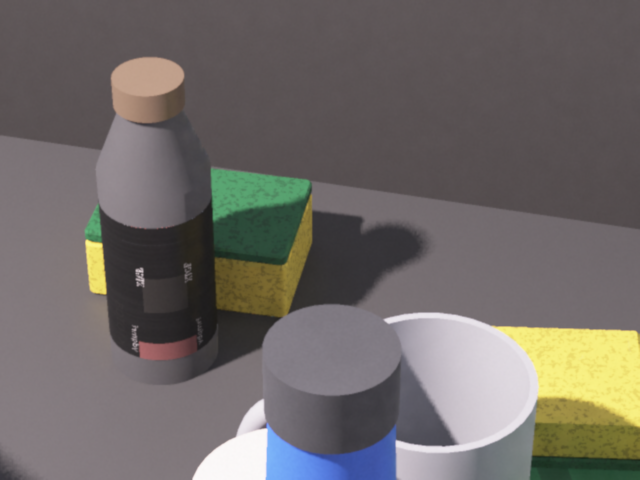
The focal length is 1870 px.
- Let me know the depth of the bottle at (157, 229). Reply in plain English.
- The bottle at (157, 229) sits about 78.8 centimetres away.
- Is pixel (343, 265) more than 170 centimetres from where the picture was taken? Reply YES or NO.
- NO
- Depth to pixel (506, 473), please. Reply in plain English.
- Somewhere near 68.7 centimetres.
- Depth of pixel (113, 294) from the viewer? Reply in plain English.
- Around 82.2 centimetres.
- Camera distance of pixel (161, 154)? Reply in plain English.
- 77.4 centimetres.
